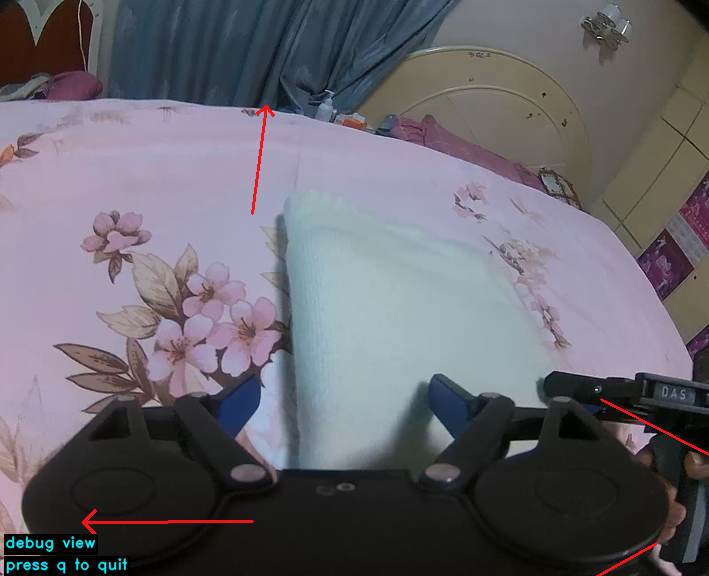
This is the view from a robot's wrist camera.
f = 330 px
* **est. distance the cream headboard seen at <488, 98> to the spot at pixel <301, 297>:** 1.702 m.
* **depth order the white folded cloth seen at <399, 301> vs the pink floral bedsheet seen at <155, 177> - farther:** The pink floral bedsheet.
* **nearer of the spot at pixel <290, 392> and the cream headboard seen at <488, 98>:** The spot at pixel <290, 392>.
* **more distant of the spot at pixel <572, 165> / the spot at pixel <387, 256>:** The spot at pixel <572, 165>.
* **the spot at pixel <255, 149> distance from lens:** 0.297 m.
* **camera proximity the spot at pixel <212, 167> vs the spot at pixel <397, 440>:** The spot at pixel <397, 440>.
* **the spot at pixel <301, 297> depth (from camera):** 0.161 m.
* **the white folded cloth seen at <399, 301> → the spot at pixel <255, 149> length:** 0.229 m.
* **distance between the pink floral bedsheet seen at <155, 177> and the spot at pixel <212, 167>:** 0.053 m.
